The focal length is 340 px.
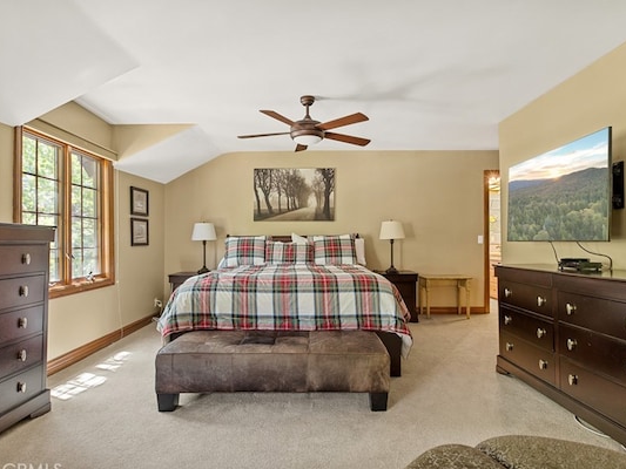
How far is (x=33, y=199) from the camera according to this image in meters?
2.88

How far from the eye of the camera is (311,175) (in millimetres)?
5116

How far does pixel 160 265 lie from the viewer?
5006 mm

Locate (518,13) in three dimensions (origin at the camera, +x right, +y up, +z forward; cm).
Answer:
(118, 128, 198)

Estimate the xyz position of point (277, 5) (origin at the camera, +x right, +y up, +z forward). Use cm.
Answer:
(-20, 128, 191)

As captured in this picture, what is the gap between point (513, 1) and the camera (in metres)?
1.88

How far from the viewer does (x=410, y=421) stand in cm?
211

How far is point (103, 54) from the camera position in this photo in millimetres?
2295

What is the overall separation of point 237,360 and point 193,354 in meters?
0.29

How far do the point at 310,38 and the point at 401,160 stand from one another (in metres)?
3.23

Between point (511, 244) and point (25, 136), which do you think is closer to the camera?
point (25, 136)

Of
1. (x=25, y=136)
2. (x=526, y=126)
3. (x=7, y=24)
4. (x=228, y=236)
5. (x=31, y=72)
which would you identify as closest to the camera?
(x=7, y=24)

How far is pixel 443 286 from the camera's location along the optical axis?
5045mm

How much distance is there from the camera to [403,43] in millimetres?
2287

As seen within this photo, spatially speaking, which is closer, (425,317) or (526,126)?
(526,126)

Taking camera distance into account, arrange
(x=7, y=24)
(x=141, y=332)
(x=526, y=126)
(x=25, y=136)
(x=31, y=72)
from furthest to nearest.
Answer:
(x=141, y=332), (x=526, y=126), (x=25, y=136), (x=31, y=72), (x=7, y=24)

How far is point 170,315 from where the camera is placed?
8.82 ft

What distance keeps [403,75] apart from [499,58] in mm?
680

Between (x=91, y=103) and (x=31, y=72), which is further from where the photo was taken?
(x=91, y=103)

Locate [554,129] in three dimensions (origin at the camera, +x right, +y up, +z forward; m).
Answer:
(2.07, 0.90, 2.95)

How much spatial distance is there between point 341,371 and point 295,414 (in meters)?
0.40

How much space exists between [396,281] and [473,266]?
1.39 meters

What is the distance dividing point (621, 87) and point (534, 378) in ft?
6.83
